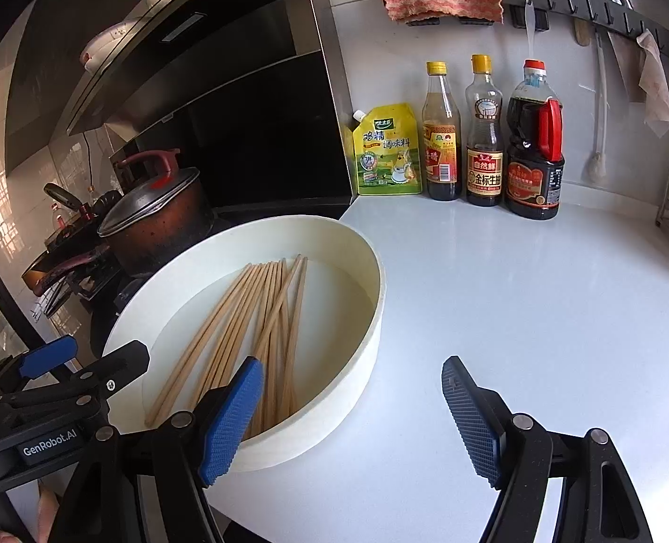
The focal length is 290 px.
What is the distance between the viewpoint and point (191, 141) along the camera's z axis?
598 millimetres

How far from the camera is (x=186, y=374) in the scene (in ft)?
0.808

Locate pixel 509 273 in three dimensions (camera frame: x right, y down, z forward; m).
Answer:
(0.209, 0.000, 0.302)

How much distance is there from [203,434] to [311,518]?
5.99 inches

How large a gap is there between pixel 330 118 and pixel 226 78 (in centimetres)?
25.1

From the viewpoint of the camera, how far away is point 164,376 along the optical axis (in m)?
0.252

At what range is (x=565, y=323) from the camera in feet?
0.734

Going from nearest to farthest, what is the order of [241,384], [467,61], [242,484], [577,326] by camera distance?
[241,384] < [242,484] < [577,326] < [467,61]

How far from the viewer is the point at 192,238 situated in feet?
1.274

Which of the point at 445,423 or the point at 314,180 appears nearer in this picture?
the point at 445,423

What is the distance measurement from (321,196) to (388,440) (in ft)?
1.553

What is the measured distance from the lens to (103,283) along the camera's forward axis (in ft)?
1.888

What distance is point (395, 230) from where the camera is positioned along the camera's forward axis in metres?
0.428

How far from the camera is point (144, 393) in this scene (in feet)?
0.775

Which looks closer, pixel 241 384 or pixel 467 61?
pixel 241 384

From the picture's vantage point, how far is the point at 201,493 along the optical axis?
0.047 m

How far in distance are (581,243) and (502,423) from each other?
414 millimetres

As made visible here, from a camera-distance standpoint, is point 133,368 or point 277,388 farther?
point 277,388

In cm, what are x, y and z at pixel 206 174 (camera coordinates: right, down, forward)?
(-32.1, -24.5, 64.8)

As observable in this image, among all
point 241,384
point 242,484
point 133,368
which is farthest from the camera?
point 242,484

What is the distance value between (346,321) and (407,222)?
0.241 meters

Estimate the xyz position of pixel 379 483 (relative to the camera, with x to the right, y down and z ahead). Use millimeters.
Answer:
(29, 148, 162)

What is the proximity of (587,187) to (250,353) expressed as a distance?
24.17 inches
